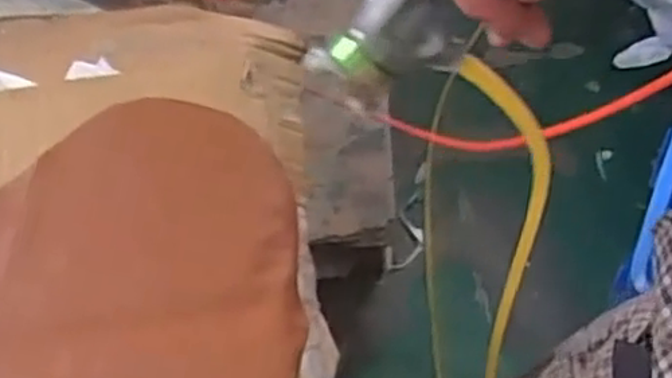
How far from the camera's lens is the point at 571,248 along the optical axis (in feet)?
4.81

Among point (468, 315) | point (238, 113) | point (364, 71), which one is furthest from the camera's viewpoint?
point (468, 315)

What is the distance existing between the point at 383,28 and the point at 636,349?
260mm

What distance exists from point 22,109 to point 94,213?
132 mm

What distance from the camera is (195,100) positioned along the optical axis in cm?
74.3

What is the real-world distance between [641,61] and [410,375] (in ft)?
2.15

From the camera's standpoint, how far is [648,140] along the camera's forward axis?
1.52m

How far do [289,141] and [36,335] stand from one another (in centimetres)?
26.3

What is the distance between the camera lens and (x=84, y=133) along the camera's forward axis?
71.8 cm

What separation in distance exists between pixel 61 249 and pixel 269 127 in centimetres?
19.8

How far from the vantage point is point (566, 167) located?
1.55 meters

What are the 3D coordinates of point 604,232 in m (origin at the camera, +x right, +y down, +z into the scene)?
(0.445, 0.071, 1.461)

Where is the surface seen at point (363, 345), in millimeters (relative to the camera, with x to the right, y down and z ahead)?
(44, 248, 1399)

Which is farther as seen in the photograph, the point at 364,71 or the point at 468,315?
the point at 468,315

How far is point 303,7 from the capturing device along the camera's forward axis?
1595 millimetres

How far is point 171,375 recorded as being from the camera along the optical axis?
2.136 ft

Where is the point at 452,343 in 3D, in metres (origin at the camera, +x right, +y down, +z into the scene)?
(0.179, 0.238, 1.355)

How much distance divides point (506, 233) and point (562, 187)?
0.419 feet

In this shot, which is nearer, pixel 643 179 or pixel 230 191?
pixel 230 191

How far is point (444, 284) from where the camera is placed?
4.587 ft

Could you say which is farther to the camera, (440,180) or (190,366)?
(440,180)

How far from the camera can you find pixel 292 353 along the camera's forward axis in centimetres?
65.6

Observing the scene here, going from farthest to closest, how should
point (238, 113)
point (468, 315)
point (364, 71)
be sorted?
point (468, 315) > point (238, 113) > point (364, 71)
